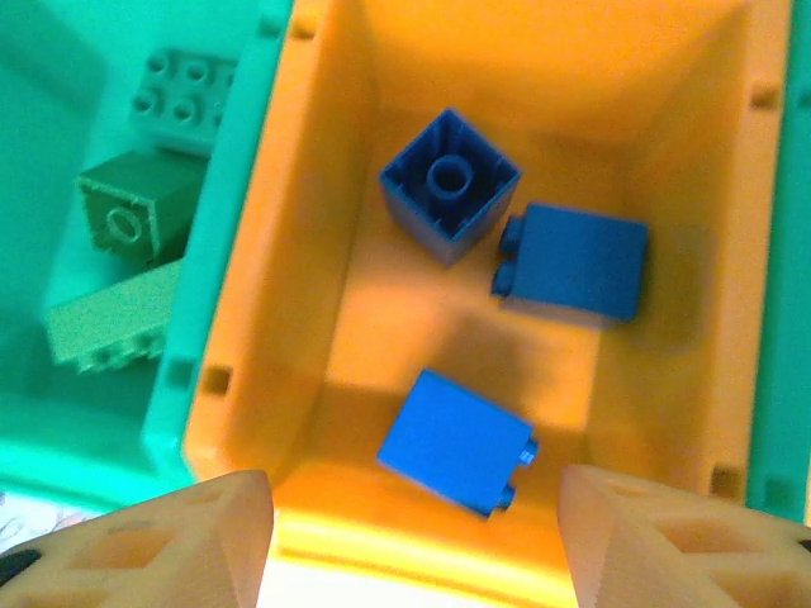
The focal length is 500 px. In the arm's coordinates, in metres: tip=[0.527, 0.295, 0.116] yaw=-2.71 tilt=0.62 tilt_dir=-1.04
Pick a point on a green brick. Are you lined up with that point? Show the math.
Green brick: at (110, 328)
Where the gripper would land if it went straight down: (426, 454)
Offset right in the picture ≈ -0.105 m
Offset up in the picture ≈ 0.040 m
Picture right, in the arm's axes = (cos(yaw), sin(yaw)) = (cos(-2.71), sin(-2.71)) = (-0.908, -0.418)
Picture up, in the arm's axes = (-sin(yaw), cos(yaw)) = (0.418, -0.908)
Move = offset right * picture right + offset up * picture up = -0.105 * (-0.908, -0.418) + 0.040 * (0.418, -0.908) = (0.112, 0.008) m
New position = tip + move = (0.527, 0.295) + (0.112, 0.008) = (0.639, 0.303) m
Distance to move = sqrt(0.112^2 + 0.008^2) = 0.112 m
Lined up (within 0.02 m)? 0.112 >= 0.02, so no
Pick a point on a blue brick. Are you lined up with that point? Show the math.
Blue brick: at (454, 442)
Where the gripper would land if it went straight down: (426, 454)
Offset right in the picture ≈ 0.008 m
Offset up in the picture ≈ 0.004 m
Picture right, in the arm's axes = (cos(yaw), sin(yaw)) = (cos(-2.71), sin(-2.71)) = (-0.908, -0.418)
Picture up, in the arm's axes = (-sin(yaw), cos(yaw)) = (0.418, -0.908)
Move = offset right * picture right + offset up * picture up = 0.008 * (-0.908, -0.418) + 0.004 * (0.418, -0.908) = (-0.006, -0.007) m
New position = tip + move = (0.527, 0.295) + (-0.006, -0.007) = (0.521, 0.288) m
Distance to move = sqrt((-0.006)^2 + (-0.007)^2) = 0.009 m
Lined up (within 0.02 m)? 0.009 < 0.02, so yes
